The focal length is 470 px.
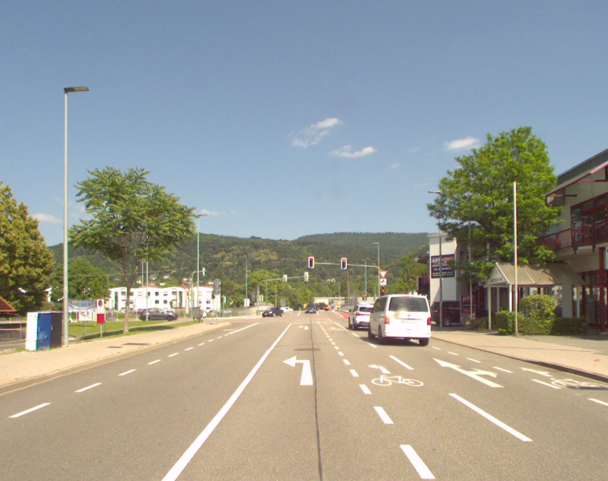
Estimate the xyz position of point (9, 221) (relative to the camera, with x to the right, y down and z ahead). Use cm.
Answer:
(-2516, -146, 4098)

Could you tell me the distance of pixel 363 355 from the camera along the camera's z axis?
13767mm

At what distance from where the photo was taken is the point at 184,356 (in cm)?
1394

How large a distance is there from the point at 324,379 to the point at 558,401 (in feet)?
13.6

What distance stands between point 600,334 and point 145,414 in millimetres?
21239

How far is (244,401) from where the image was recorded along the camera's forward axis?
7.25 metres

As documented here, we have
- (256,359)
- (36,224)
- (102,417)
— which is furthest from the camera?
(36,224)

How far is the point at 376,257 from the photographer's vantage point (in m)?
45.6

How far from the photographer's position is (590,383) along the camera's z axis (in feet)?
30.0

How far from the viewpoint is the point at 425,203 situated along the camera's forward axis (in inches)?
1068

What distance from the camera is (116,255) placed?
25.5m

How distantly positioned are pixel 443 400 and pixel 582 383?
390 cm

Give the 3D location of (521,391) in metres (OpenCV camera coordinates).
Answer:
(3.87, 2.65, 8.15)

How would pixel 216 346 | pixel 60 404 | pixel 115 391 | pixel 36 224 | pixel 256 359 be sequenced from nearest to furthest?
pixel 60 404, pixel 115 391, pixel 256 359, pixel 216 346, pixel 36 224

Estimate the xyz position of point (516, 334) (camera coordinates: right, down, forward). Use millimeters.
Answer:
(9610, 4245, 21056)

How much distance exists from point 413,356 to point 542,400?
249 inches

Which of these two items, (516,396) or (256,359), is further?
(256,359)

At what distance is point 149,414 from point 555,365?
1010cm

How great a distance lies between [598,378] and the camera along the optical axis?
9.87 m

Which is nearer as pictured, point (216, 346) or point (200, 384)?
point (200, 384)

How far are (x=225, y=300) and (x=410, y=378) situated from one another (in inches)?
2394

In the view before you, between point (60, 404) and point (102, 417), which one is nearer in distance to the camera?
point (102, 417)

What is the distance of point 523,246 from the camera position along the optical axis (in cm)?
2446
